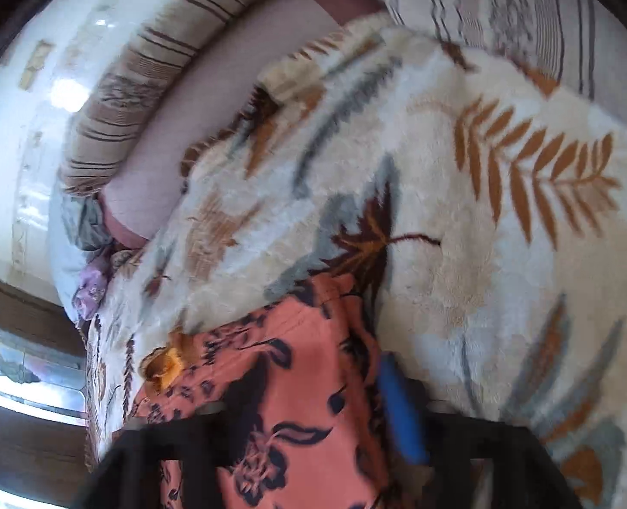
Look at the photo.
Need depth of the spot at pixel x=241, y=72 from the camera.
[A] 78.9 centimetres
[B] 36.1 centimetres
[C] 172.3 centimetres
B

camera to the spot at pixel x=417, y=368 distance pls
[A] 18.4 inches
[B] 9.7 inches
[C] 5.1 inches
C

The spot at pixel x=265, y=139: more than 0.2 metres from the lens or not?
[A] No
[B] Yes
B

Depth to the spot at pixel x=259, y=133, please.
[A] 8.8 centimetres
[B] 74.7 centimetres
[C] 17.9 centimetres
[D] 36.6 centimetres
D

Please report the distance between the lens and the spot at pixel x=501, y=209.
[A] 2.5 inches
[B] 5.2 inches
B

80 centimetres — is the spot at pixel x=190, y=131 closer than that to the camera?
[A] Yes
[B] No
A

